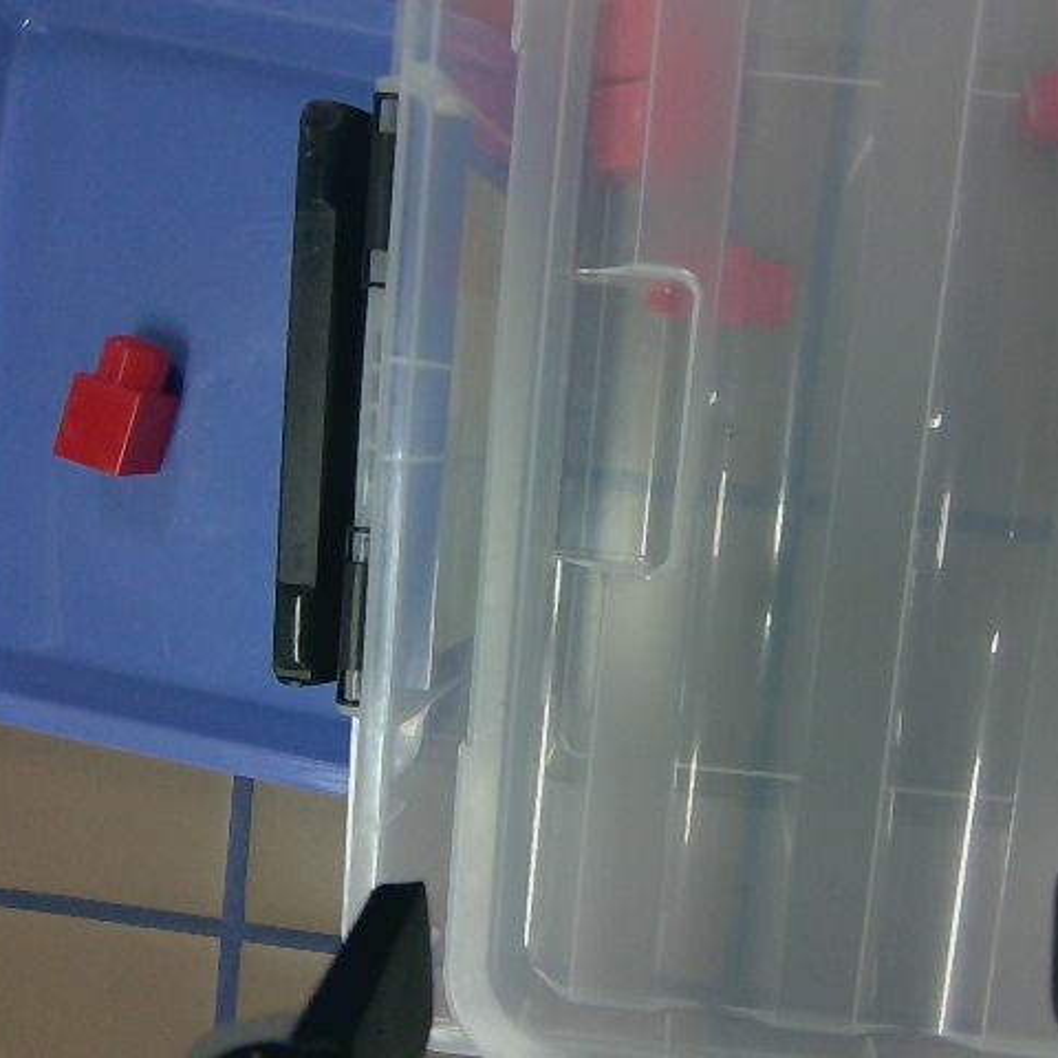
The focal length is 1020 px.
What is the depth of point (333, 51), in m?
0.44
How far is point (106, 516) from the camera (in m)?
0.47
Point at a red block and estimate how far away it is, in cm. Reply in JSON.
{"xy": [117, 417], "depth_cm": 43.5}
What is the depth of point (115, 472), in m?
0.44
